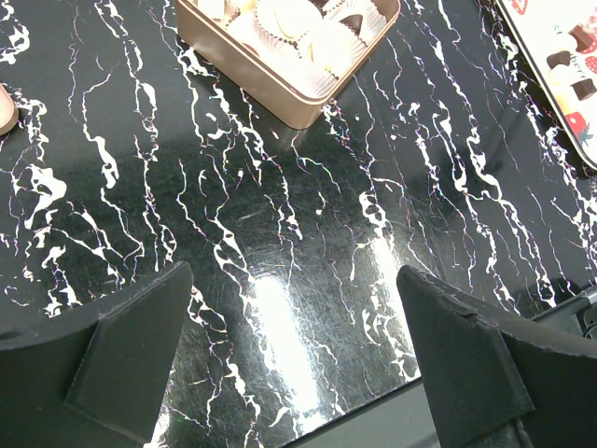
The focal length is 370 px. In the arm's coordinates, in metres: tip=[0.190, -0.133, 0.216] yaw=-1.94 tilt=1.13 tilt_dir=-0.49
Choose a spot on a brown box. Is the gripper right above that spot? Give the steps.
Brown box: pixel (261, 75)
Going straight down, the gripper lands at: (240, 299)
Gap right in the picture ≈ 0.003 m
Gap up in the picture ≈ 0.211 m
Picture right, in the arm's axes = (cos(yaw), sin(yaw)) = (cos(-1.94), sin(-1.94)) = (-0.361, -0.933)
Picture up, in the arm's axes = (-sin(yaw), cos(yaw)) = (0.933, -0.361)
Move = gap right × picture right + gap up × picture up = 0.003 × (-0.361, -0.933) + 0.211 × (0.933, -0.361) = (0.196, -0.079) m
Target = tip + move = (0.190, -0.133) + (0.196, -0.079) = (0.386, -0.212) m
Distance to move = √(0.196² + (-0.079)²) = 0.211 m
Lined up (within 0.02 m)? 0.211 ≥ 0.02, so no
